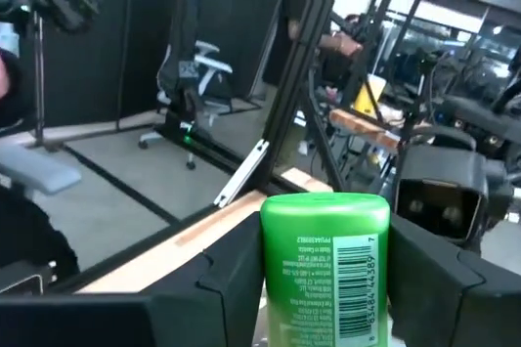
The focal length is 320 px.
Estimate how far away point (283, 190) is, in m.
0.665
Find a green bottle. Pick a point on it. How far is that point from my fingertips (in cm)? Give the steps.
Where the fingertips would meet: at (327, 227), depth ≈ 10.9 cm
Green bottle: at (325, 228), depth ≈ 8.3 cm
Forward = object depth - fingertip depth = 8.3 - 10.9 = -2.6 cm
Right of the fingertips ≈ -0.3 cm
Down from the fingertips ≈ -0.4 cm
Total distance = √(forward² + right² + down²) = √((-2.6)² + (-0.3)² + (-0.4)²) = 2.6 cm
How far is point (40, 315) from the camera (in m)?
0.036
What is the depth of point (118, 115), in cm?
254.4
